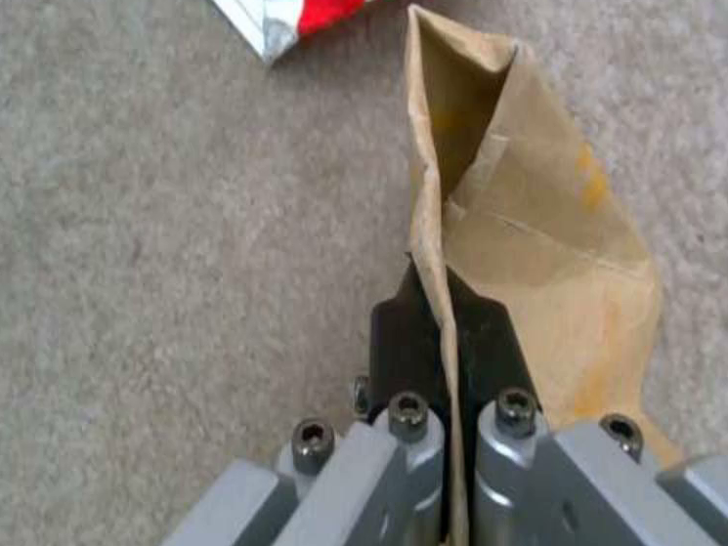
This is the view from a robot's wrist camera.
How far away does the brown paper scrap seen at <524, 232> sit from the point where this was shot (millimeters)?
=> 156
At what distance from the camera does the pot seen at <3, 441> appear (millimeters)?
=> not in view
How far is the surface at <620, 4> from me, looking through this camera (millimeters)?
=> 198
Please identify which of the surface at <507, 422> and the surface at <631, 482> is nearest the camera.
=> surface at <631, 482>
